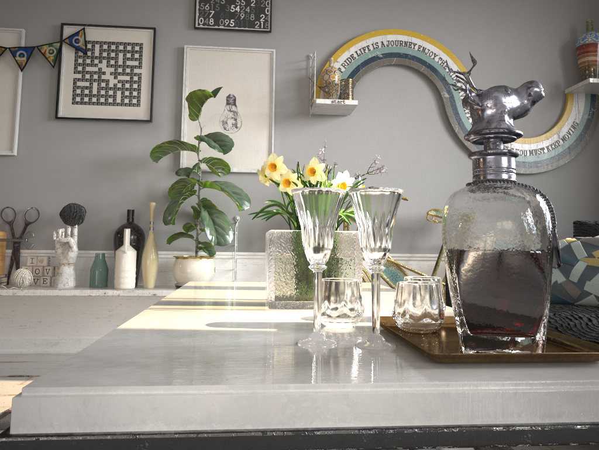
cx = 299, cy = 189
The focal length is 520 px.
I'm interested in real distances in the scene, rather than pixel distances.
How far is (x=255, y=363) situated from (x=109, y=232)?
108 inches

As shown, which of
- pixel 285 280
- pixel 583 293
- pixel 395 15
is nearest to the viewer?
pixel 285 280

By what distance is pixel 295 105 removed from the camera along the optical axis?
334cm

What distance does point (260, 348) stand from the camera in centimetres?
72

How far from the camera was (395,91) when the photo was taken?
134 inches

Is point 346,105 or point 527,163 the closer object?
point 346,105

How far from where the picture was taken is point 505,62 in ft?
11.5

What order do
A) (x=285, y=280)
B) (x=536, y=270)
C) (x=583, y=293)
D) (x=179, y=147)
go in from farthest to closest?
(x=179, y=147) → (x=583, y=293) → (x=285, y=280) → (x=536, y=270)

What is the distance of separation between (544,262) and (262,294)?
936 millimetres

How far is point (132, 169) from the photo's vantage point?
320cm

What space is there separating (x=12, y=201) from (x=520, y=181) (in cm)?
321

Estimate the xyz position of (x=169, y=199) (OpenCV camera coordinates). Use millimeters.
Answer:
(-806, 61, 3205)

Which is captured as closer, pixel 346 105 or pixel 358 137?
pixel 346 105

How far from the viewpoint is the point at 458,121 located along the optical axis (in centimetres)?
339

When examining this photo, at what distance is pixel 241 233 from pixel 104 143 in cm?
101

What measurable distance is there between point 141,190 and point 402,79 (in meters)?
1.82

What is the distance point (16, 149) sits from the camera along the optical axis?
313 centimetres

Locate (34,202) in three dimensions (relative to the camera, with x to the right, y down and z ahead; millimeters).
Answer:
(-1603, 78, 3128)

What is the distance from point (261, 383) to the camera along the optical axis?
54 cm

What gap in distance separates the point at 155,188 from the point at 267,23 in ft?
4.21

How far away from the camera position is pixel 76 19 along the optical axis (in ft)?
10.7

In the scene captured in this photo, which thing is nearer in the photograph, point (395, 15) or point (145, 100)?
point (145, 100)

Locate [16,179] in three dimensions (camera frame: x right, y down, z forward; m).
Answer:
(-1.71, -0.06, 3.13)
